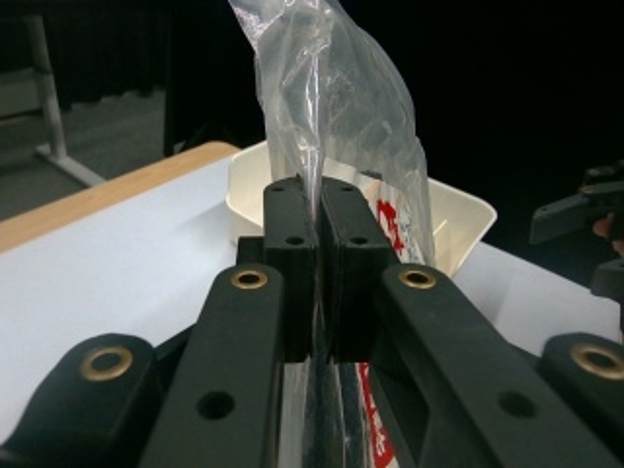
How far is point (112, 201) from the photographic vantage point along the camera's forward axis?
1.573ft

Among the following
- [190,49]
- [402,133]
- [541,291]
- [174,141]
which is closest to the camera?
[402,133]

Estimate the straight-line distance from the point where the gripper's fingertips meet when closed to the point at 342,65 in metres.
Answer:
0.064

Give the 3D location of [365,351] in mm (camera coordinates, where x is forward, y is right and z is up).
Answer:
(89, 11, -25)

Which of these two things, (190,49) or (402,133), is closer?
(402,133)

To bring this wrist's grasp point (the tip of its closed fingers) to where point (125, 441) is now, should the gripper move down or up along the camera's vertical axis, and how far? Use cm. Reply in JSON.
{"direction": "down", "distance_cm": 1.9}

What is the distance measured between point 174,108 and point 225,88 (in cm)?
22.8

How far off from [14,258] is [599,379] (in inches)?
17.54

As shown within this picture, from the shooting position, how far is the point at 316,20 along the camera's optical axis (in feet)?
0.438

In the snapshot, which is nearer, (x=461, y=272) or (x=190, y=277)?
(x=190, y=277)

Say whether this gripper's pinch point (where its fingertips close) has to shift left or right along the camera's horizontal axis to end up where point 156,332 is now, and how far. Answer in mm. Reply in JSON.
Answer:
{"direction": "left", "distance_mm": 130}

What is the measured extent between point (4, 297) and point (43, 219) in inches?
4.98

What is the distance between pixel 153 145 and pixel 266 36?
6.402 ft

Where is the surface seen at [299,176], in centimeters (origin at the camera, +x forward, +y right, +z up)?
(11.7, -0.4, 1.6)

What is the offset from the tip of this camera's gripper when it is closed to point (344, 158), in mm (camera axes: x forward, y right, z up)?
(19, 8, 30)

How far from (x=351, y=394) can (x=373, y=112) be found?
89 millimetres

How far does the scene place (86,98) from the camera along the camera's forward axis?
79.58 inches

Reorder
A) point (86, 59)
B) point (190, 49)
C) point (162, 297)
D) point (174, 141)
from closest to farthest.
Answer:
point (162, 297) → point (190, 49) → point (174, 141) → point (86, 59)

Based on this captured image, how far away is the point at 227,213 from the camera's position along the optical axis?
0.494 meters

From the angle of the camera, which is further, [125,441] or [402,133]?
[402,133]

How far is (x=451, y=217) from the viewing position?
43.5 cm

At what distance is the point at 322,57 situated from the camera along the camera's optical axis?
0.423ft

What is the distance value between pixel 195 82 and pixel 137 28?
40.39 inches

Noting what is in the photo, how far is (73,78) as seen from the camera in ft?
6.295

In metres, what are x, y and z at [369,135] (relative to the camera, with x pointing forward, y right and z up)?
(0.138, 0.018, 0.032)

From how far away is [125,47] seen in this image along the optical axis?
2.060 meters

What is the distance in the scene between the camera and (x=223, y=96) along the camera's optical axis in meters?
1.350
